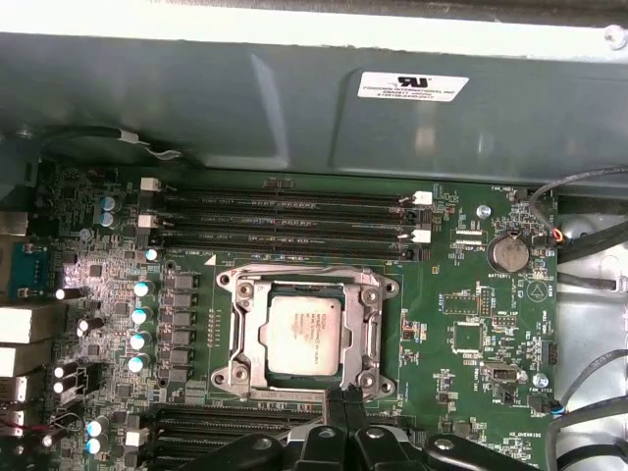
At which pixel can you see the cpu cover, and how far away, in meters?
(248, 333), 0.213 meters

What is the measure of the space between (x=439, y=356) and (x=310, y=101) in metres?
0.160

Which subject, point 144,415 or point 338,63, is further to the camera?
point 144,415

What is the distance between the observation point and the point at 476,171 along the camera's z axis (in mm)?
208

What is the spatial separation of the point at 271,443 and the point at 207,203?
0.151 m

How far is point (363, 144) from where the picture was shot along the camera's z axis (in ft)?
0.570

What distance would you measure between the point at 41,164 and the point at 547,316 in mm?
304

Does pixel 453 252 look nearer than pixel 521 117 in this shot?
No

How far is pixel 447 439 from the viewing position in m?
0.106

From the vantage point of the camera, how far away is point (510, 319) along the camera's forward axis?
220 millimetres

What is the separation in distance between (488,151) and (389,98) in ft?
0.238

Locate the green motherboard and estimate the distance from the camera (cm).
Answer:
(461,325), 22.0 cm

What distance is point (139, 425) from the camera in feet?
0.651

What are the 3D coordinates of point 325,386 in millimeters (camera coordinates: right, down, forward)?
(7, 80, 215)

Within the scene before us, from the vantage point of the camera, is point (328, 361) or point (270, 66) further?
point (328, 361)

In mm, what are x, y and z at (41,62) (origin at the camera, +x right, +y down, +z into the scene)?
(-81, -54, 115)

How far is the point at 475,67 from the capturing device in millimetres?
101

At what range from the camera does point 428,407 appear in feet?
0.713

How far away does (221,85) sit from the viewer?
12.4 cm
